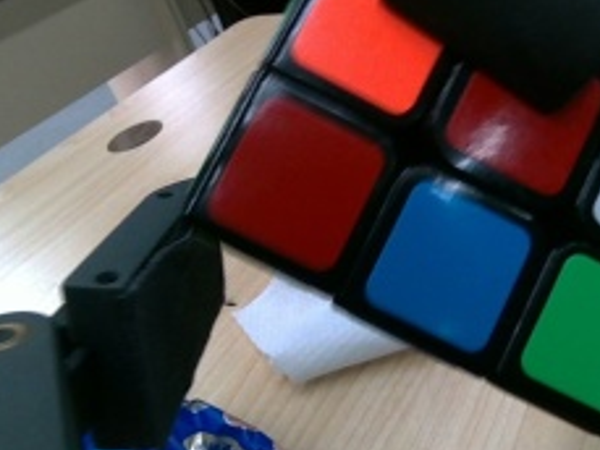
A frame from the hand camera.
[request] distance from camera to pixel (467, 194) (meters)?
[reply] 0.077 m
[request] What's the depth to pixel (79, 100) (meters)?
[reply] 1.704 m
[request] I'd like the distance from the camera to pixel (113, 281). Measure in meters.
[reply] 0.075 m
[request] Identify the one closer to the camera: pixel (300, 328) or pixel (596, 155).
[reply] Pixel (596, 155)
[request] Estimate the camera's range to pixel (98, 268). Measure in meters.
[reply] 0.075 m
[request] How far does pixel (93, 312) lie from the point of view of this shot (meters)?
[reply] 0.072 m
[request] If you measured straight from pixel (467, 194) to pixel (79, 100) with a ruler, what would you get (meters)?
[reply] 1.790 m
